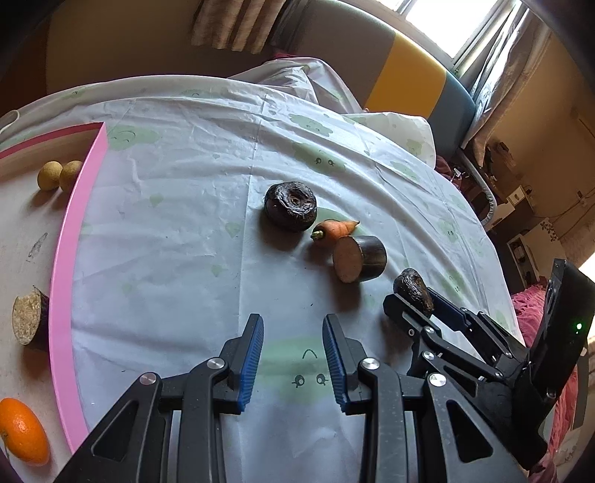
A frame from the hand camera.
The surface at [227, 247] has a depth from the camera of 15 centimetres.
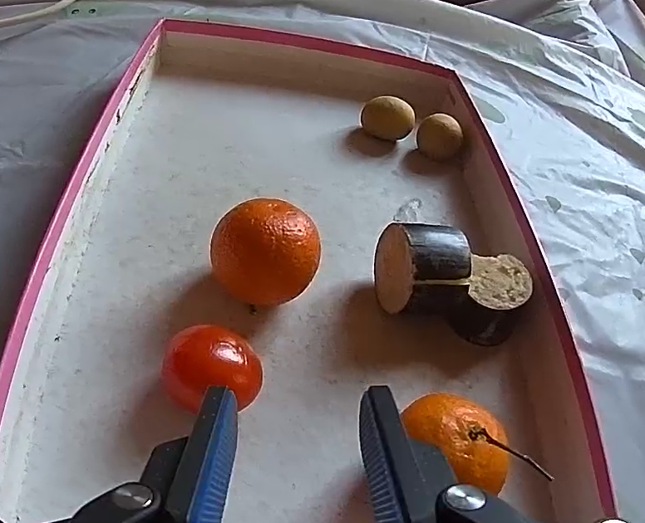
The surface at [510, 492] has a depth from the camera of 16 centimetres.
